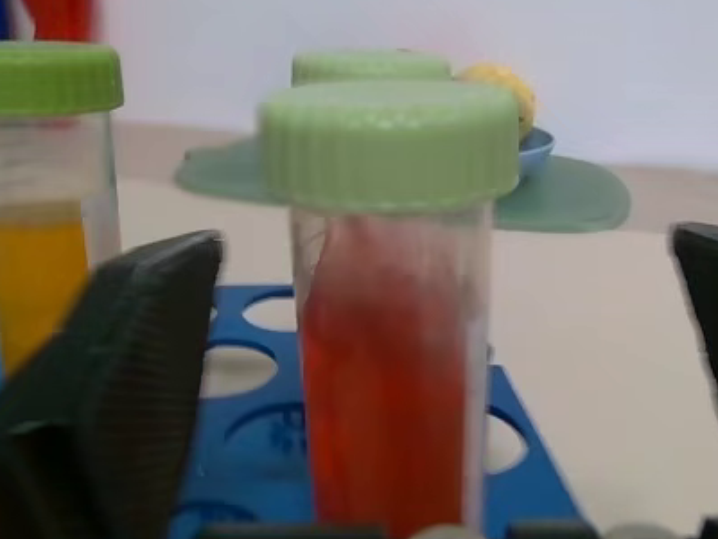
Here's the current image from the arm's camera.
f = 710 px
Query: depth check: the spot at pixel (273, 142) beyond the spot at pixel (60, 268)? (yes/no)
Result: No.
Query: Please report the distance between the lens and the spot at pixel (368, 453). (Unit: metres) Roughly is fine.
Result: 0.10
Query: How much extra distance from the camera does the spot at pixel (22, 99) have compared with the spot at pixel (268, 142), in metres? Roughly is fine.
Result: 0.05
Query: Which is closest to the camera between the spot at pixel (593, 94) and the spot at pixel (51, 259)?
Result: spot at pixel (51, 259)
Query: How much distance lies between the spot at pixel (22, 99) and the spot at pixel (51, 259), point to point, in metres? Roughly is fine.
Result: 0.03
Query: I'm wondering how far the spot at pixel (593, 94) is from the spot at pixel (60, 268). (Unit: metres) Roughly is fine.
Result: 0.54
